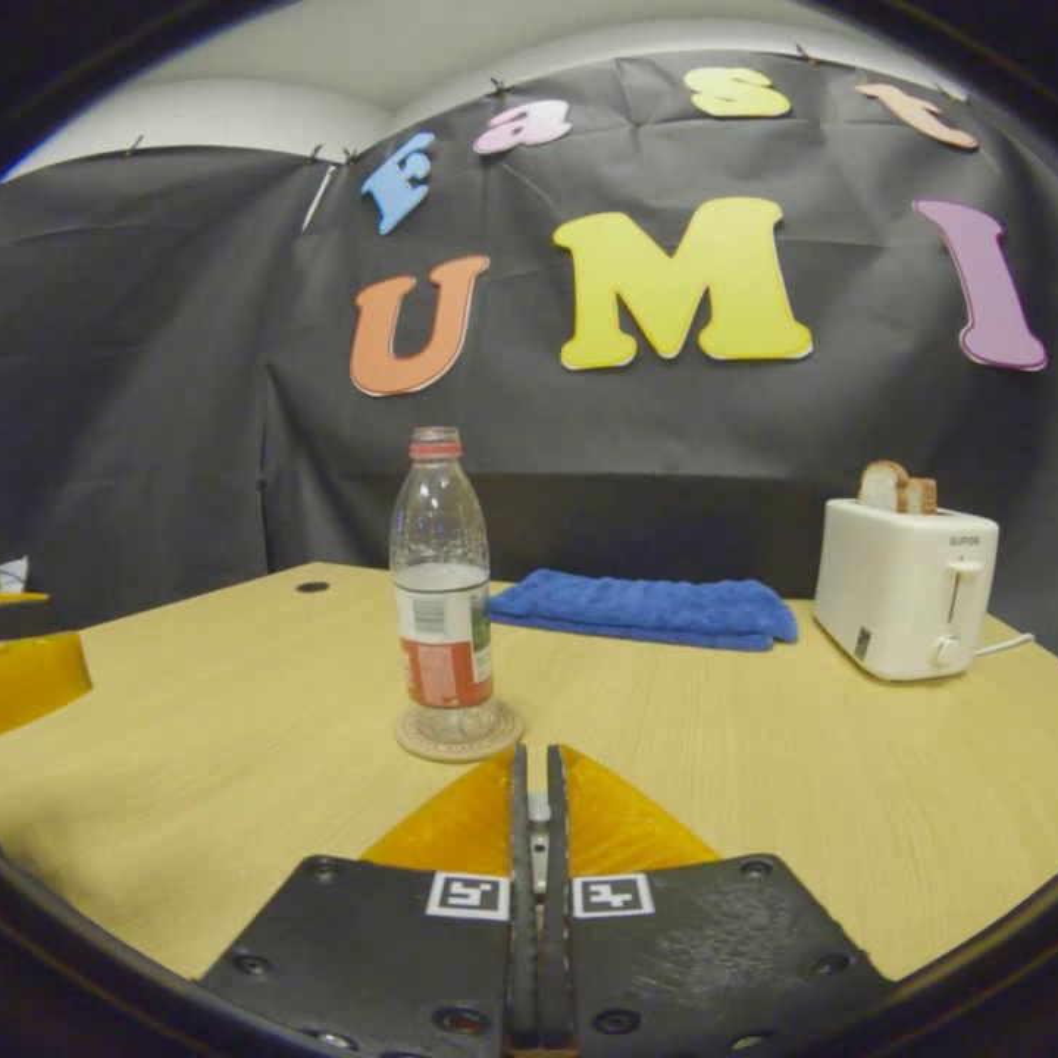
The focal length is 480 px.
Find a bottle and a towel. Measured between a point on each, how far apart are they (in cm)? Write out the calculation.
Bottle: at (437, 531), depth ≈ 28.5 cm
Towel: at (731, 614), depth ≈ 52.7 cm
Difference in the image plane ≈ 29.9 cm
Depth difference = 52.7 - 28.5 = 24.2 cm
Straight-line distance = √(difference in the image plane² + depth difference²) = √(29.9² + 24.2²) = 38.5 cm
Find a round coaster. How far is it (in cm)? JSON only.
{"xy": [437, 751], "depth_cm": 30.2}
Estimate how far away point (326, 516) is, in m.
0.97
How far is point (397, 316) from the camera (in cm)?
78.4
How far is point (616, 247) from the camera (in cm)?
58.8
